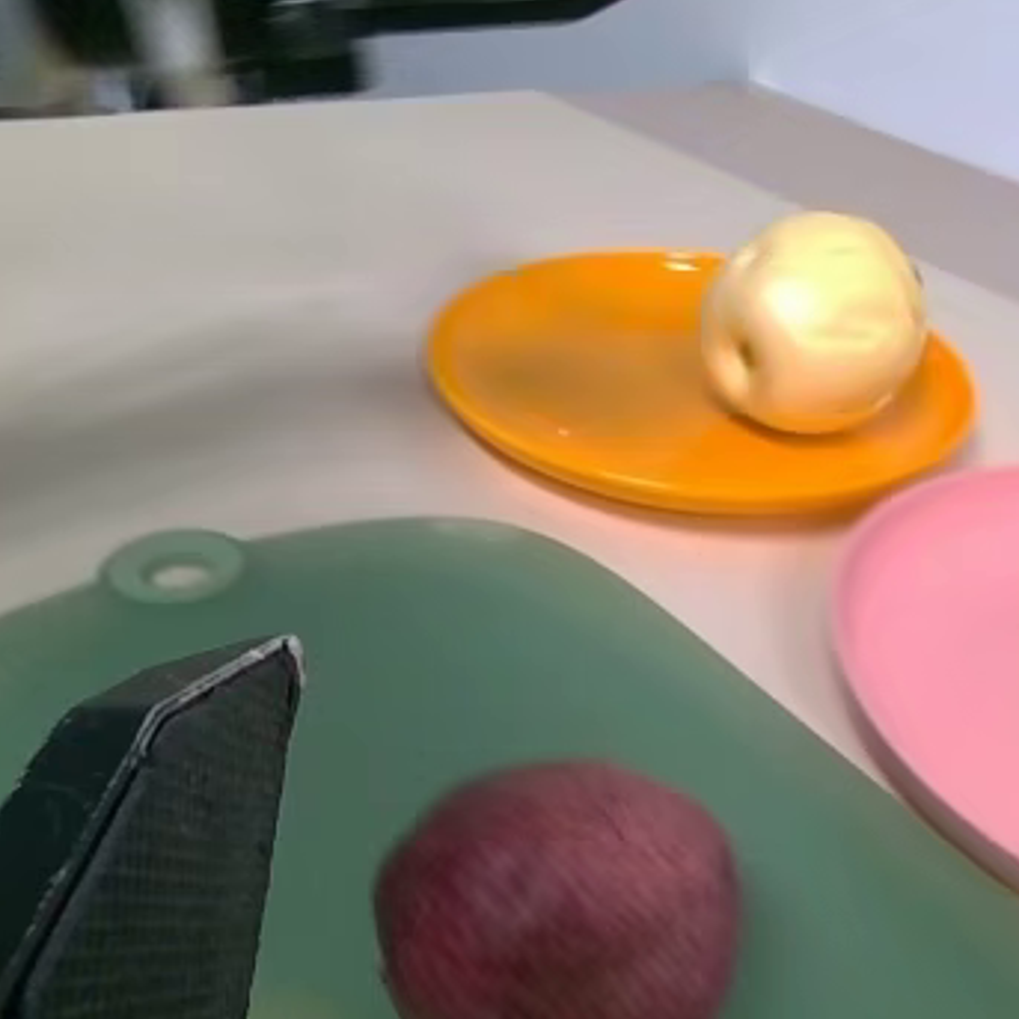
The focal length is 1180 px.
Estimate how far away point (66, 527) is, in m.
0.339
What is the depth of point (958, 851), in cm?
26.2
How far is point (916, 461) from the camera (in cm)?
39.2
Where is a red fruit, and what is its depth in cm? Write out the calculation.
Location: (554, 925)
Edges: (384, 959), (740, 908)
Apparent size = √((740 − 384)² + (959 − 908)²) = 360 px
Physical size ≈ 5.9 cm
Distance from the camera = focal length × physical size ÷ apparent size = 1180 × 5.9 ÷ 360 = 19.3 cm
